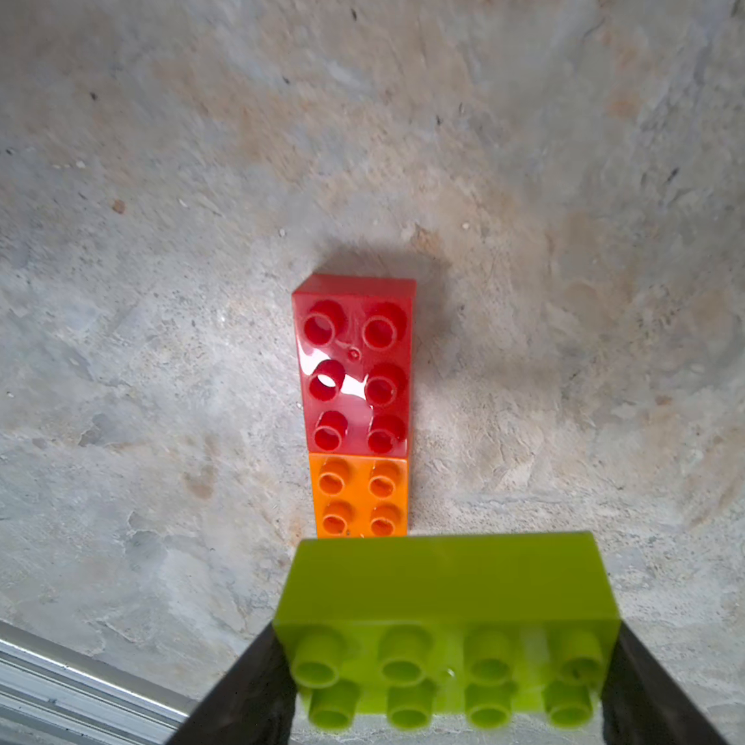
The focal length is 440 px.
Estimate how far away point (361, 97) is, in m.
0.11
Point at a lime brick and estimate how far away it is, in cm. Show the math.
Position in the image: (472, 625)
Endpoints: (276, 633), (617, 629)
Size in the image = √((617 - 276)² + (633 - 629)²) = 341 px
Physical size ≈ 6.2 cm
Depth = focal length × physical size / size in the image = 440 × 6.2 / 341 = 8.0 cm
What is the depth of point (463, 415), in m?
0.15
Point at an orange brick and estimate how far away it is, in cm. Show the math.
Position in the image: (360, 487)
Endpoints: (313, 495), (407, 495)
Size in the image = 407 - 313 = 94 px
Physical size ≈ 3.1 cm
Depth = focal length × physical size / size in the image = 440 × 3.1 / 94 = 14.5 cm
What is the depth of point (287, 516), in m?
0.17
